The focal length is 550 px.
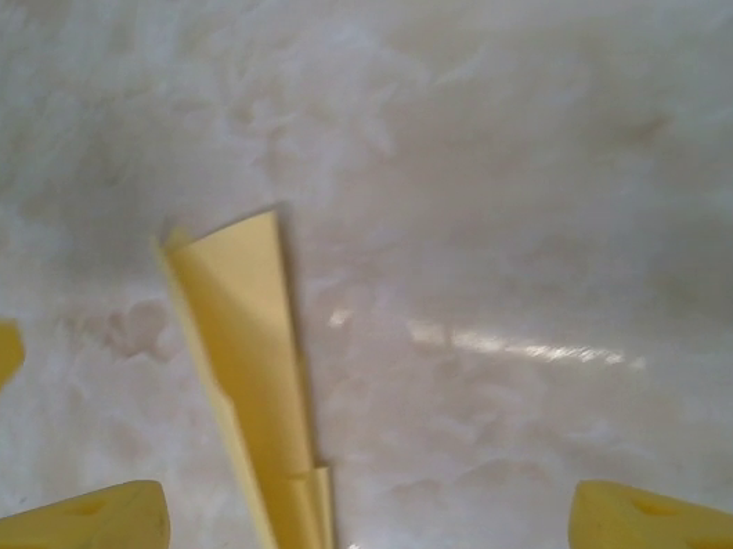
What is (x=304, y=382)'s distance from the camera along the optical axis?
0.664 ft

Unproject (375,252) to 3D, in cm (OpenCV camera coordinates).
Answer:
(0.3, -0.8, 19.4)

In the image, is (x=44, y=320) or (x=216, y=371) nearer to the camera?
(x=216, y=371)

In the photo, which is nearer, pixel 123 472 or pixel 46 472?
pixel 123 472

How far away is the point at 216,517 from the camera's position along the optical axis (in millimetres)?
216

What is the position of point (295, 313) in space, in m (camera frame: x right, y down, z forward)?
(-0.027, 0.015, 0.208)

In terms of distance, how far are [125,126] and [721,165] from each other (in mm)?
248

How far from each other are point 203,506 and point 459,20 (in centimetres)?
21.0

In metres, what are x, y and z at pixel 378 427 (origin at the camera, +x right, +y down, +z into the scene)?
(0.004, 0.053, 0.186)

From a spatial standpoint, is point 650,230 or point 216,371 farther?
point 216,371

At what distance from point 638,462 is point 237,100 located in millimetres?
200

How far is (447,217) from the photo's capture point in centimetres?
18.2

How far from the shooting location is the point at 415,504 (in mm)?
177

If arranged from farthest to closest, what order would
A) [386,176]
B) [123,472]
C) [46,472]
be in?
[46,472] → [123,472] → [386,176]

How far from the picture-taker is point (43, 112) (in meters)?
0.300

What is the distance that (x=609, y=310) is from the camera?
0.510 ft

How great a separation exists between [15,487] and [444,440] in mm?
247

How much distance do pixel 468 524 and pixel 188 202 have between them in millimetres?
172

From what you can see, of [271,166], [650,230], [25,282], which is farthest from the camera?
[25,282]

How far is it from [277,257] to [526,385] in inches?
4.16

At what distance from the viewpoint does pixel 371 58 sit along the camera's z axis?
203 mm

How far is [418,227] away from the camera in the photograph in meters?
0.187

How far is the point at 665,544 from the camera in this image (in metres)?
0.065
